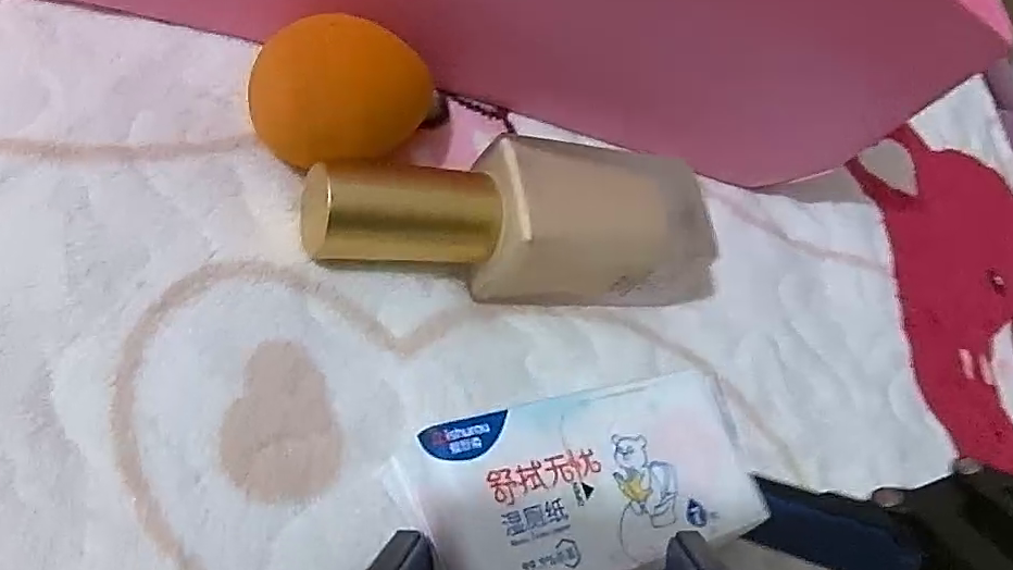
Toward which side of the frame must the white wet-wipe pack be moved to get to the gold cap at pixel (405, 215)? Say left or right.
Left

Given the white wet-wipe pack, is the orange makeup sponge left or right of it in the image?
Left

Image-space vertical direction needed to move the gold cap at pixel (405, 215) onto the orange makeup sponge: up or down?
Up

